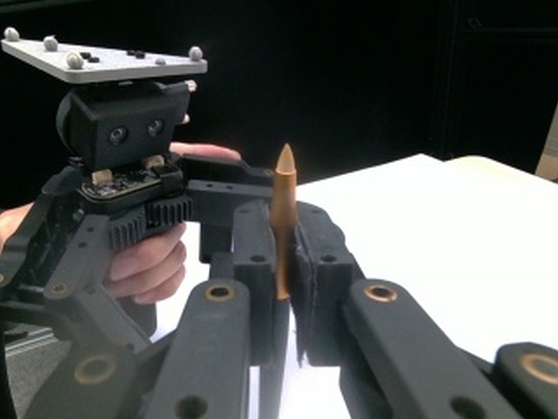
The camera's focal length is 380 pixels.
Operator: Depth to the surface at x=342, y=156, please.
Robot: 53.7in
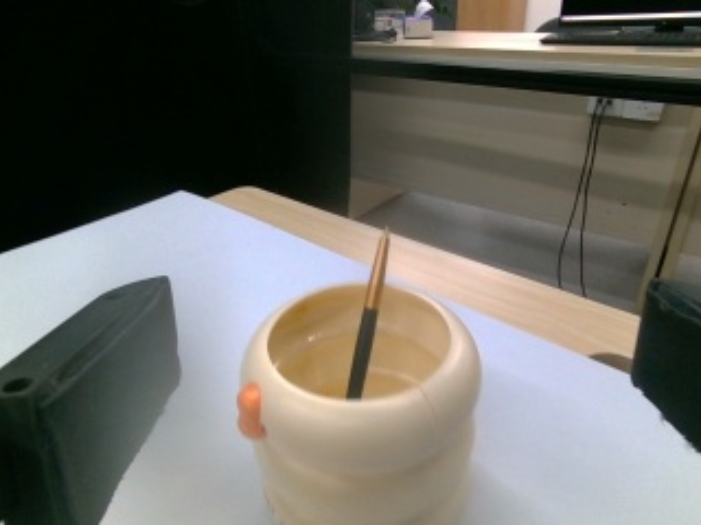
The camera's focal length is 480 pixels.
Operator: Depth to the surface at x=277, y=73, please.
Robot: 53.6in
